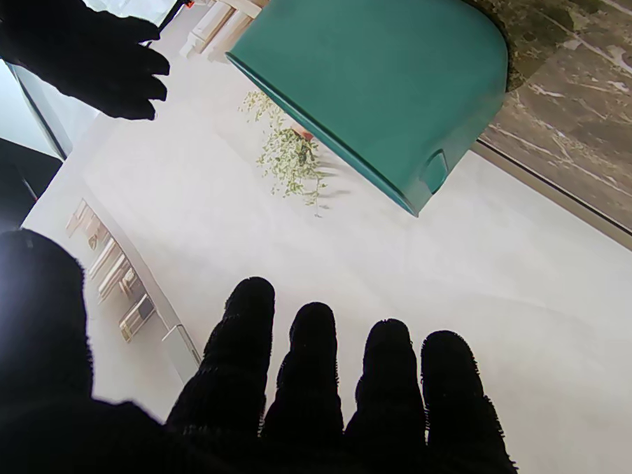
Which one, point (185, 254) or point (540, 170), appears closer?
point (540, 170)

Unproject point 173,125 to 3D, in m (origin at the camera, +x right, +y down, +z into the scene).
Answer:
(-0.367, -0.285, 0.951)

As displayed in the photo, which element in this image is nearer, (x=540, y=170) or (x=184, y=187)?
(x=540, y=170)

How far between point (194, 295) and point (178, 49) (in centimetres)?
68.4

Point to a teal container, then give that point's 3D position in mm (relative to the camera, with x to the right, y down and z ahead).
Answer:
(385, 75), at (55, -129, 314)

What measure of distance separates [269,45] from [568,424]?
0.577 metres

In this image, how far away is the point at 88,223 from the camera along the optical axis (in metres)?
0.928

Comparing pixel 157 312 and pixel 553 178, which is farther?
pixel 157 312

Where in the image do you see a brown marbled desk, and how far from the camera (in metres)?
[617, 109], 0.306 metres

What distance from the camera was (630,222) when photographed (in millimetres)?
458

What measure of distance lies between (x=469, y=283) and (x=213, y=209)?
1.753ft

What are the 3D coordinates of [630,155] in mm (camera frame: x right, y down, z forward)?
(262, -69, 346)

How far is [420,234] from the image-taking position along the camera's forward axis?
25.78 inches

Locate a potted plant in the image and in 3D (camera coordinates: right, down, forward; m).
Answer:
[288,155], at (-0.059, -0.168, 0.794)

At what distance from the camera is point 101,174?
1016mm

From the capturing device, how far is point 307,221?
0.745 meters

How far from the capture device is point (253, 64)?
0.359 metres

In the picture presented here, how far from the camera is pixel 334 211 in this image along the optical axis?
727 millimetres

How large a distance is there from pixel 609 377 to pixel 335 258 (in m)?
0.409

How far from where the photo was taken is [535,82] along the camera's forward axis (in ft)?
1.142
